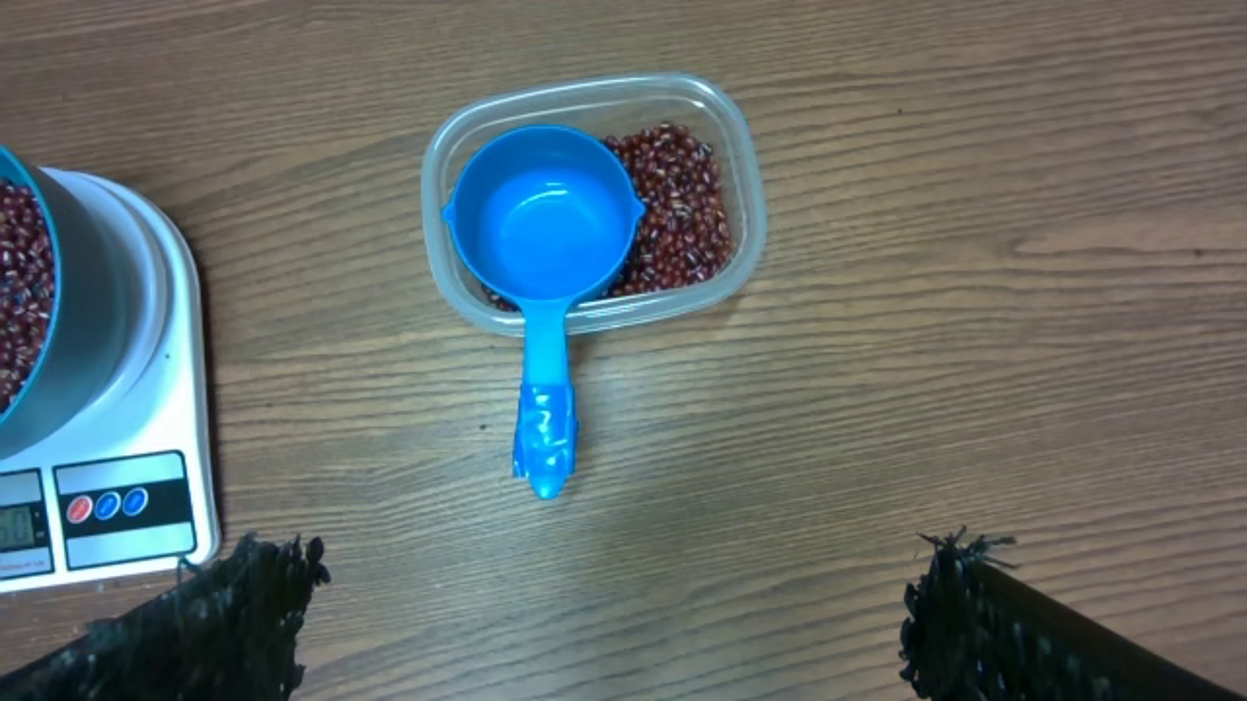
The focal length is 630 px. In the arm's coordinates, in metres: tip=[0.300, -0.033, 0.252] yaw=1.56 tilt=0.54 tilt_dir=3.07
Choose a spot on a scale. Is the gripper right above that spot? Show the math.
Scale: pixel (106, 487)
Spot straight below the gripper: (602, 461)
Offset right in the picture ≈ -0.261 m
Offset up in the picture ≈ -0.015 m
Picture right, in the arm's axes = (cos(yaw), sin(yaw)) = (cos(1.56), sin(1.56)) = (0.011, 1.000)
Picture up, in the arm's axes = (-sin(yaw), cos(yaw)) = (-1.000, 0.011)
Move = offset right × picture right + offset up × picture up = -0.261 × (0.011, 1.000) + (-0.015) × (-1.000, 0.011) = (0.012, -0.261) m
Target = tip + move = (0.300, -0.033) + (0.012, -0.261) = (0.312, -0.294) m
Length of the move = √(0.012² + (-0.261)²) = 0.261 m
Lined up (within 0.02 m)? 0.261 ≥ 0.02, so no
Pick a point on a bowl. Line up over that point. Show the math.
Bowl: pixel (616, 106)
Spot straight below the gripper: (602, 461)
Offset right in the picture ≈ 0.005 m
Offset up in the picture ≈ 0.178 m
Picture right, in the arm's axes = (cos(yaw), sin(yaw)) = (cos(1.56), sin(1.56)) = (0.011, 1.000)
Picture up, in the arm's axes = (-sin(yaw), cos(yaw)) = (-1.000, 0.011)
Move = offset right × picture right + offset up × picture up = 0.005 × (0.011, 1.000) + 0.178 × (-1.000, 0.011) = (-0.178, 0.007) m
Target = tip + move = (0.300, -0.033) + (-0.178, 0.007) = (0.122, -0.026) m
Length of the move = √((-0.178)² + 0.007²) = 0.178 m
Lined up before moving (within 0.02 m)? 0.178 ≥ 0.02, so no
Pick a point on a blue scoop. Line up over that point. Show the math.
Blue scoop: pixel (542, 213)
Spot straight below the gripper: (602, 461)
Offset right in the picture ≈ -0.033 m
Offset up in the picture ≈ 0.132 m
Picture right, in the arm's axes = (cos(yaw), sin(yaw)) = (cos(1.56), sin(1.56)) = (0.011, 1.000)
Picture up, in the arm's axes = (-sin(yaw), cos(yaw)) = (-1.000, 0.011)
Move = offset right × picture right + offset up × picture up = -0.033 × (0.011, 1.000) + 0.132 × (-1.000, 0.011) = (-0.132, -0.032) m
Target = tip + move = (0.300, -0.033) + (-0.132, -0.032) = (0.168, -0.065) m
Length of the move = √((-0.132)² + (-0.032)²) = 0.136 m
Lined up before moving (within 0.02 m)? 0.136 ≥ 0.02, so no
